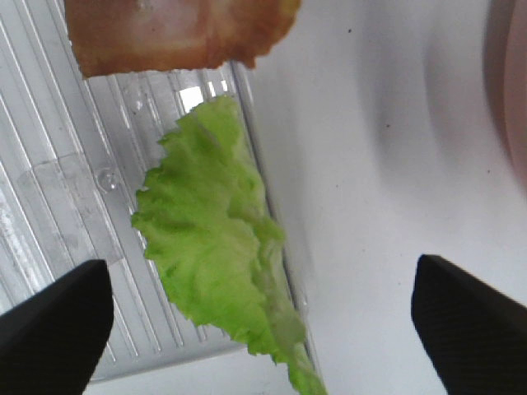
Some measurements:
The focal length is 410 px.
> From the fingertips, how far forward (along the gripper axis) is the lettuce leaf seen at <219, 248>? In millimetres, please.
~43 millimetres
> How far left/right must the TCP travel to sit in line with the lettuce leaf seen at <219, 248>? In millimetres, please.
left by 17 millimetres
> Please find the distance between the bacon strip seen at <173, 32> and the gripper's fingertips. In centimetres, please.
~9.1 centimetres
